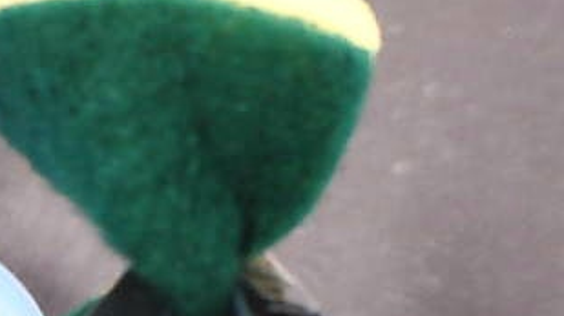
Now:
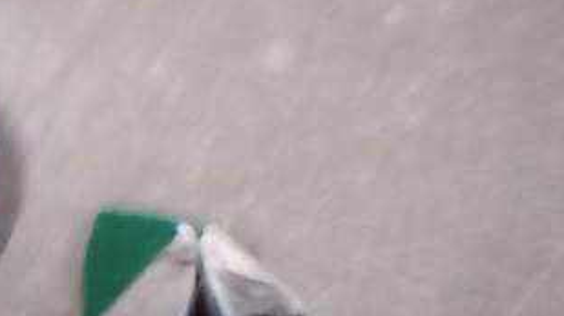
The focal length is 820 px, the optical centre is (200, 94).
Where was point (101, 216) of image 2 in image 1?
out of view
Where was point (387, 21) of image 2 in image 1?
[394, 170]
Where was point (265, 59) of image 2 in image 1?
hidden
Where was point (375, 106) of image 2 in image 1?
[394, 268]
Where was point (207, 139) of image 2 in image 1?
hidden
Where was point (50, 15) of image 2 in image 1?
hidden
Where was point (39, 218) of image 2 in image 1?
out of view
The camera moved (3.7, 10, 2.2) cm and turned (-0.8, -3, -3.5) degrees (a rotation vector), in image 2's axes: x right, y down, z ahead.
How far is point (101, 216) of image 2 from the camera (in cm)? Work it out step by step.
Same point in image 1: out of view, so can't triangulate
Estimated depth ≈ 38.5 cm
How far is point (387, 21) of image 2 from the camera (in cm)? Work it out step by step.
Same point in image 1: (394, 170)
Lens distortion: small
With the camera's turn undone = (394, 170) rotated by (0.8, 3, 3.5) degrees = (435, 173)
Disparity in y = 173 - 21 = 152 px
Pixels from centre = 173 - 94 = 79 px
Depth = (focal length · move down - pixels from centre · move ahead) / disparity = (820 · 10 - 79 · 2.2) / 152 = (8200 - 173.8) / 152 = 8026.2 / 152 = 52.8 cm
